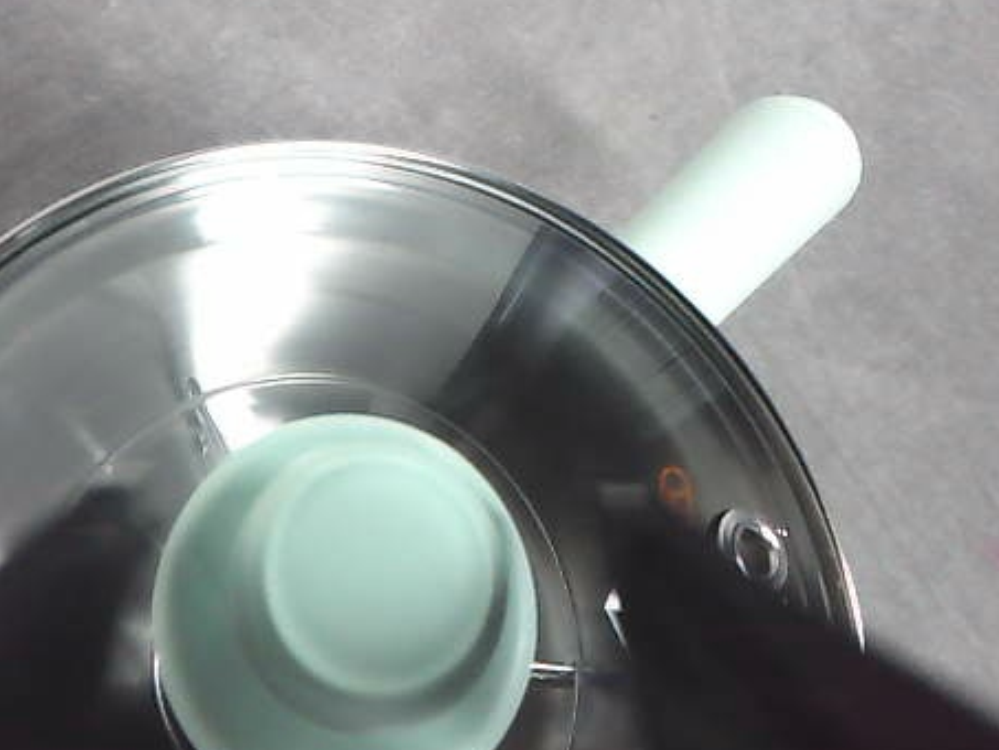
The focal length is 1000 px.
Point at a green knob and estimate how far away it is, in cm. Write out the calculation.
Location: (349, 587)
Edges: (153, 598), (536, 598)
Size in pixels = 536 - 153 = 383 px
True size ≈ 4.4 cm
Depth = focal length × true size / size in pixels = 1000 × 4.4 / 383 = 11.5 cm
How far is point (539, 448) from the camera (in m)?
0.17
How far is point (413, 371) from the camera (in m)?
0.17
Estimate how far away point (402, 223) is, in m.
0.17
